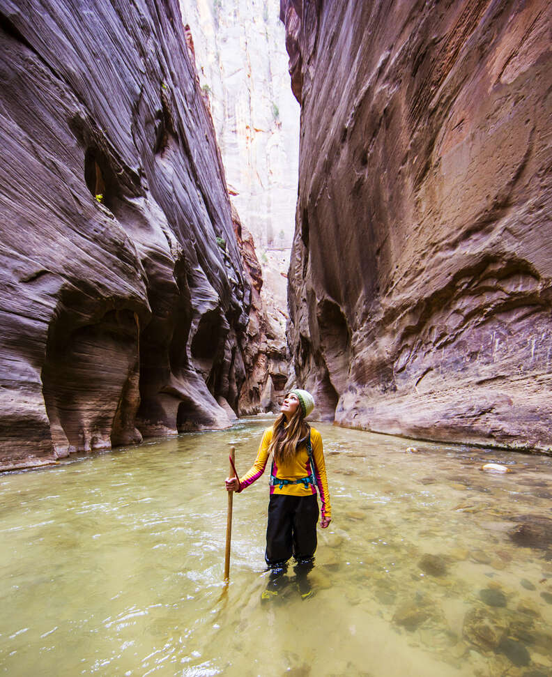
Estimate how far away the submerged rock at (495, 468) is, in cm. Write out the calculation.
Opposite edges: (481, 466), (509, 470)
Physical size ≈ 36.1 cm
Size in the image = √((509 - 481)² + (470 - 466)²) = 28 px
Focal length ≈ 320 px
Depth = focal length · physical size / size in the image = 320 · 36.1 / 28 = 412.6 cm
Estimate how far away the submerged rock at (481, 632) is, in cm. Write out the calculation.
Opposite edges: (484, 608), (484, 651)
Physical size ≈ 19.3 cm
Size in the image = 651 - 608 = 43 px
Depth = focal length · physical size / size in the image = 320 · 19.3 / 43 = 143.6 cm
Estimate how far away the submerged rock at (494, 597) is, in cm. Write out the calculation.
Opposite edges: (479, 597), (506, 597)
Physical size ≈ 13.6 cm
Size in the image = 506 - 479 = 27 px
Depth = focal length · physical size / size in the image = 320 · 13.6 / 27 = 161.2 cm
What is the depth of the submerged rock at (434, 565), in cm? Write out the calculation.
Opposite edges: (418, 565), (447, 565)
Physical size ≈ 17.5 cm
Size in the image = 447 - 418 = 29 px
Depth = focal length · physical size / size in the image = 320 · 17.5 / 29 = 193.1 cm
